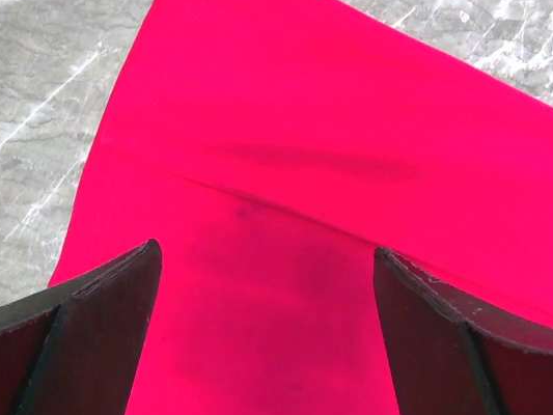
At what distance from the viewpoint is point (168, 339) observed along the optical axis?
0.242m

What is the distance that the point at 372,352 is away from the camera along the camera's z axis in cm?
25.9

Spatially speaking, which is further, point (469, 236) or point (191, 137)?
point (469, 236)

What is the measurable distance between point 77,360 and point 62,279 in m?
0.164

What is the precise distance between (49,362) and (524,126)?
0.944 ft

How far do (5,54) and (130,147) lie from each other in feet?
0.270

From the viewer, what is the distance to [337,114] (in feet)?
0.806

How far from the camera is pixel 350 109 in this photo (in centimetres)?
24.6

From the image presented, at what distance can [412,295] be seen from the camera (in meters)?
0.105

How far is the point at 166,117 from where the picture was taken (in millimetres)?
234

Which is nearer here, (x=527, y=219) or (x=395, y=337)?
(x=395, y=337)

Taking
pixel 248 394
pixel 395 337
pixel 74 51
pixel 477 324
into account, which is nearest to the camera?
pixel 477 324

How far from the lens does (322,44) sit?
0.792 feet

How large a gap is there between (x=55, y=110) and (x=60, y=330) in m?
0.182

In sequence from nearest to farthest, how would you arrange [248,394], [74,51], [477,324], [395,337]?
[477,324]
[395,337]
[74,51]
[248,394]

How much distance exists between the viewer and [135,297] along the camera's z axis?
0.411ft

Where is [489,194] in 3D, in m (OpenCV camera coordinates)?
(0.139, -0.009, 0.262)

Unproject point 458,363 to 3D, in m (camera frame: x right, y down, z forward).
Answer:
(0.035, 0.030, 0.078)

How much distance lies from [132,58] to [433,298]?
20.9 cm

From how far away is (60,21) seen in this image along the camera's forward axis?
0.224 meters

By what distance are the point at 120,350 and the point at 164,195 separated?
13.3 cm

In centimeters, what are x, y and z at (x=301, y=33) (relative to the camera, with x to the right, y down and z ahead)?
(1.5, -10.3, 23.9)

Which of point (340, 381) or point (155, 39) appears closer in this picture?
point (155, 39)
